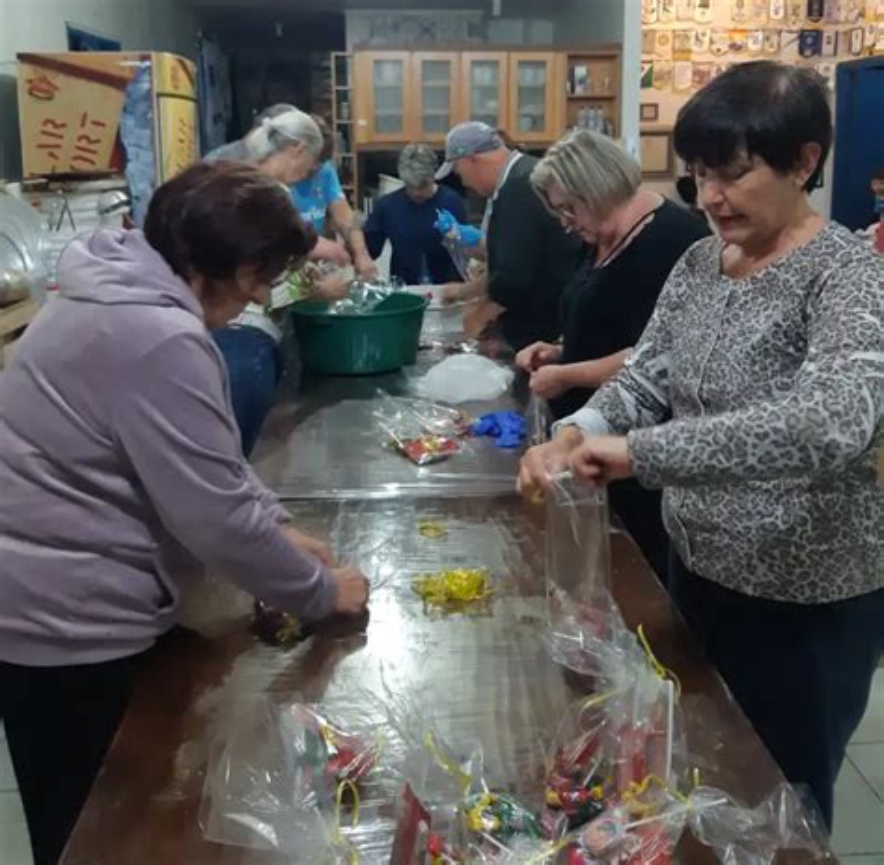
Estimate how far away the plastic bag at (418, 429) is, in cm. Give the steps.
Endpoints: (374, 424), (465, 424)
Real span ≈ 20.1 cm
Apparent span = 465 - 374 = 91 px
Focal length ≈ 1040 px
Distance = focal length * real span / apparent span = 1040 * 20.1 / 91 = 229.7 cm
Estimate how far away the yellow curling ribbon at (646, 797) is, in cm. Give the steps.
Endpoints: (624, 807), (670, 788)
Real span ≈ 4.7 cm
Apparent span = sqrt((670 - 624)^2 + (807 - 788)^2) = 50 px
Distance = focal length * real span / apparent span = 1040 * 4.7 / 50 = 97.8 cm
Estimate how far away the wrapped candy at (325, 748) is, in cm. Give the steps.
Endpoints: (287, 717), (372, 768)
Real span ≈ 10.2 cm
Apparent span = sqrt((372 - 287)^2 + (768 - 717)^2) = 99 px
Distance = focal length * real span / apparent span = 1040 * 10.2 / 99 = 107.2 cm
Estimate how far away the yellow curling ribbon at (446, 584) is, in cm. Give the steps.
Endpoints: (415, 593), (489, 582)
Real span ≈ 10.7 cm
Apparent span = sqrt((489 - 415)^2 + (593 - 582)^2) = 75 px
Distance = focal length * real span / apparent span = 1040 * 10.7 / 75 = 148.4 cm
